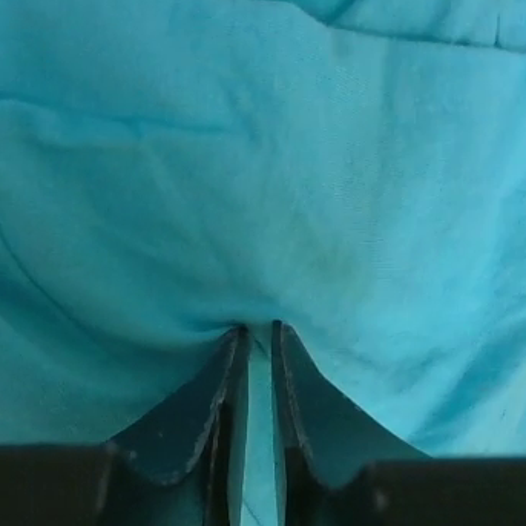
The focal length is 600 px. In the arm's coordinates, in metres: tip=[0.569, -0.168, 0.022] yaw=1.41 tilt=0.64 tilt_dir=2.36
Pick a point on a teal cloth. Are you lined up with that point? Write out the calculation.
Teal cloth: at (82, 135)
Spot straight below the gripper: (256, 339)
Error right in the image: about -0.036 m
Error up in the image: about 0.053 m
Image right, in the arm's axes = (cos(yaw), sin(yaw)) = (cos(1.41), sin(1.41)) = (0.160, 0.987)
Image up, in the arm's axes = (-sin(yaw), cos(yaw)) = (-0.987, 0.160)
Move = error right * image right + error up * image up = -0.036 * (0.160, 0.987) + 0.053 * (-0.987, 0.160) = (-0.058, -0.027) m
New position = tip + move = (0.569, -0.168) + (-0.058, -0.027) = (0.511, -0.195) m
Length of the move = sqrt((-0.058)^2 + (-0.027)^2) = 0.064 m
Lined up (within 0.02 m)? 0.064 >= 0.02, so no
